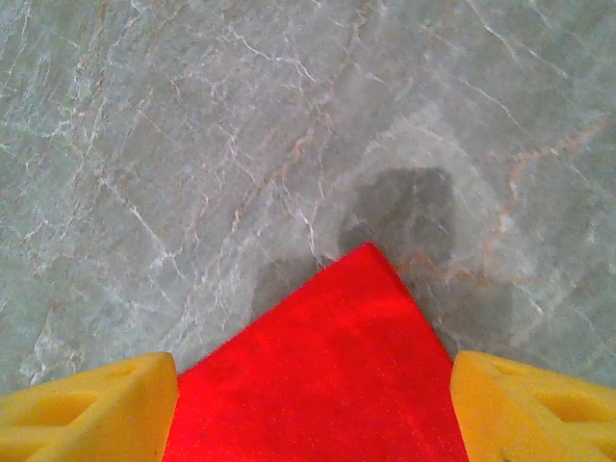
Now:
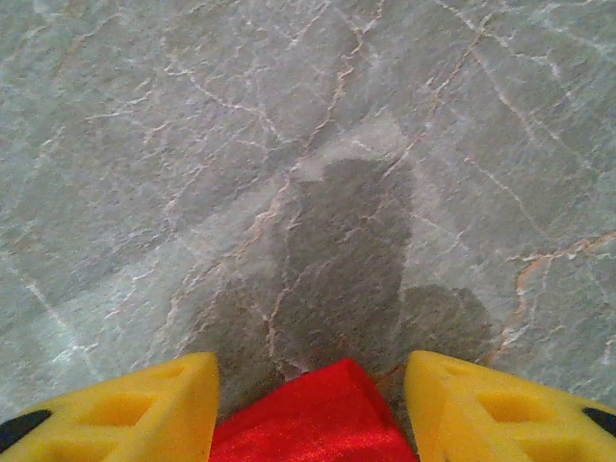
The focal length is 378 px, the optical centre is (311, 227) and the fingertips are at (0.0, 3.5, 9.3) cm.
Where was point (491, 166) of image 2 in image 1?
[481, 83]
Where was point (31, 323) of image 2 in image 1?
[134, 238]
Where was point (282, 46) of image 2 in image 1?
[310, 9]
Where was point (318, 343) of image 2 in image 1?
[349, 239]
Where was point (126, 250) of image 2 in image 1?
[200, 177]
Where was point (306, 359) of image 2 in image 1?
[340, 252]
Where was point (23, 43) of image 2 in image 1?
[124, 31]
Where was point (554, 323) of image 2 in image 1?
[544, 210]
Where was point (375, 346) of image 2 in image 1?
[395, 238]
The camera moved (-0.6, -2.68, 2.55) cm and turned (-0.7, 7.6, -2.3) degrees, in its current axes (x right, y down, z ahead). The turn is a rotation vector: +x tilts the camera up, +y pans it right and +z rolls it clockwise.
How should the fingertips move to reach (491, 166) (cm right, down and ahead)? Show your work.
In image 1: (481, 83)
Lens distortion: small
With the camera's turn undone = (481, 83) rotated by (0.7, -7.6, 2.3) degrees = (430, 91)
Disparity in y = 91 - 166 = -75 px
Pixels from centre = 91 - 227 = -136 px
Depth = (focal length · move down - pixels from centre · move ahead) / disparity = (378 · (-2.68) - (-136) · 2.55) / (-75) = (-1013.04 - (-346.8)) / (-75) = -666.24 / (-75) = 8.9 cm
Right of the camera = (x - centre x) · depth / focal length = (491 - 311) · 8.9 / 378 = 4.2 cm
Down from the camera = (y - centre y) · depth / focal length = (166 - 227) · 8.9 / 378 = -1.4 cm
Offset = (right, down, depth) - fingertips = (4.2, -1.4, 8.9) - (0.0, 3.5, 9.3) = (4.2, -4.9, -0.4) cm
Would the fingertips close on that exact spot? no
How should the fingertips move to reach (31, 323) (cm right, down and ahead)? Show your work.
In image 1: (134, 238)
Lens distortion: small
With the camera's turn undone = (134, 238) rotated by (0.7, -7.6, 2.3) degrees = (68, 225)
Disparity in y = 225 - 323 = -98 px
Pixels from centre = 225 - 227 = -2 px
Depth = (focal length · move down - pixels from centre · move ahead) / disparity = (378 · (-2.68) - (-2) · 2.55) / (-98) = (-1013.04 - (-5.1)) / (-98) = -1007.94 / (-98) = 10.3 cm
Right of the camera = (x - centre x) · depth / focal length = (31 - 311) · 10.3 / 378 = -7.6 cm
Down from the camera = (y - centre y) · depth / focal length = (323 - 227) · 10.3 / 378 = 2.6 cm
Offset = (right, down, depth) - fingertips = (-7.6, 2.6, 10.3) - (0.0, 3.5, 9.3) = (-7.6, -0.9, 1.0) cm
Would the fingertips close on that exact spot? no
